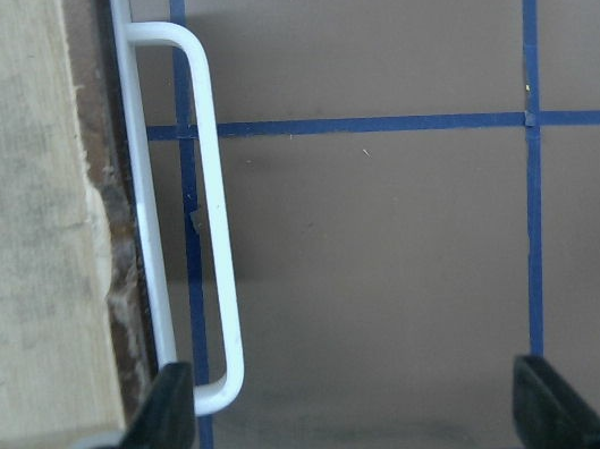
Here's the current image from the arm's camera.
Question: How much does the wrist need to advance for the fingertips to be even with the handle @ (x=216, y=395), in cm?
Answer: 5.9 cm.

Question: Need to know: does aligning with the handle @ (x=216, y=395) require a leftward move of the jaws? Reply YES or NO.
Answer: YES.

